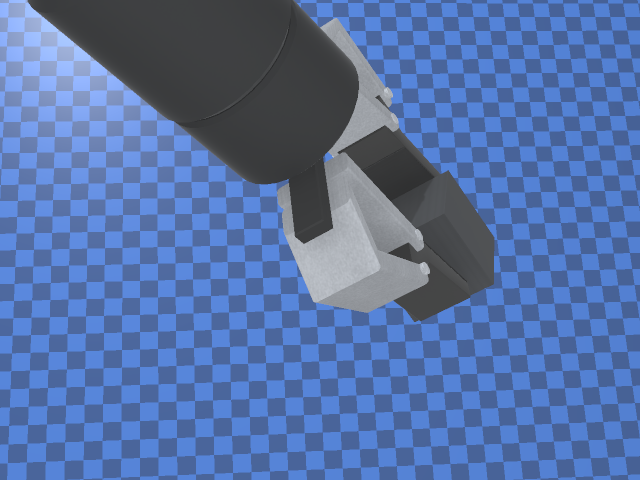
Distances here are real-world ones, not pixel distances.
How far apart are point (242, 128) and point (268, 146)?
12 millimetres

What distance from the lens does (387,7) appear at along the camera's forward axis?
705 mm

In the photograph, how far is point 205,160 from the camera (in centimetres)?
66.0

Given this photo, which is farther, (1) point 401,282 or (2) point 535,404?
(2) point 535,404

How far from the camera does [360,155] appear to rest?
0.43 metres

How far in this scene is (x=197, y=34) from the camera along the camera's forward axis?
31.6 cm

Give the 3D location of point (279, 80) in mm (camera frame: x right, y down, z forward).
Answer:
(-12, -49, 338)

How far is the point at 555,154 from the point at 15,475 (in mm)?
369

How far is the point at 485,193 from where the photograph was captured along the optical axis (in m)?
0.67

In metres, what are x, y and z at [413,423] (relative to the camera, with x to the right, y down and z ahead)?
(0.053, 0.103, 0.620)

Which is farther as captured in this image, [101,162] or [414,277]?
[101,162]

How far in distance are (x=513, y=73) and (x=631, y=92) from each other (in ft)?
0.25

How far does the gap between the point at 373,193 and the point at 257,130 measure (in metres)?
0.05

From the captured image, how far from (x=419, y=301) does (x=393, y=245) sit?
3.7 cm

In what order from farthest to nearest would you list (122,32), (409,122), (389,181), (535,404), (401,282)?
(409,122), (535,404), (389,181), (401,282), (122,32)

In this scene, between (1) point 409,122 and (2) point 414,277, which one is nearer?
(2) point 414,277

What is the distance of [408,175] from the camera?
1.461 ft

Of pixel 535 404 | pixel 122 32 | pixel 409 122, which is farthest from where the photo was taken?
pixel 409 122

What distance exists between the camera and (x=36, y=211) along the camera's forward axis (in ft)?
2.10

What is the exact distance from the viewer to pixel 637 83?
2.306 feet

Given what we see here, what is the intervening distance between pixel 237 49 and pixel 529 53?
415 millimetres

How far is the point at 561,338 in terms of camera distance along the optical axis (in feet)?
2.11

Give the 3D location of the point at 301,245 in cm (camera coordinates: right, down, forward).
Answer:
(-0.6, 0.2, 36.1)
